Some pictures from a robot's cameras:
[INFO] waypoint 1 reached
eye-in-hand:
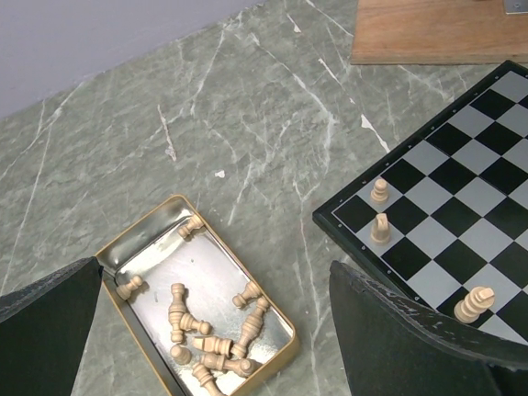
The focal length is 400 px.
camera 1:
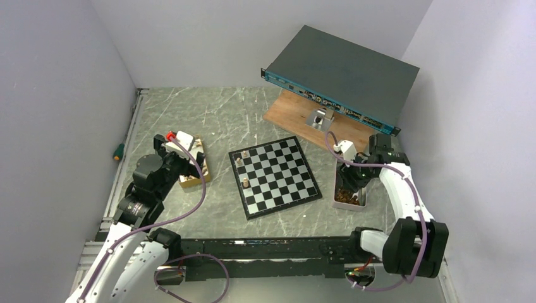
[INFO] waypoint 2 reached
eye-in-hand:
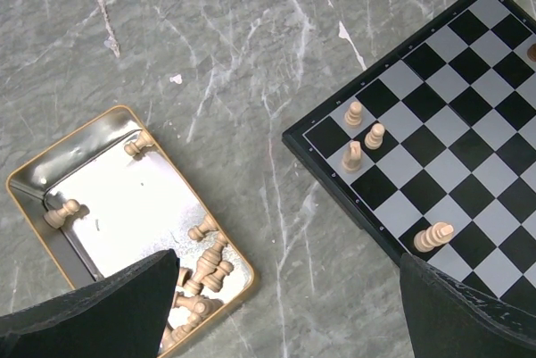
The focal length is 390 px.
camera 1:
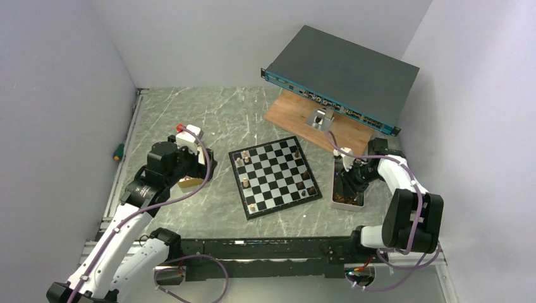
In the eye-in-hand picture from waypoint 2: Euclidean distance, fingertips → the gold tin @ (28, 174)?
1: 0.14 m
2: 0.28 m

2

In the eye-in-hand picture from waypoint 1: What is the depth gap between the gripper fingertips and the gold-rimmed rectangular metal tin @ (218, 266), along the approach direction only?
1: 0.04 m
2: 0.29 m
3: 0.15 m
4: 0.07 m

3

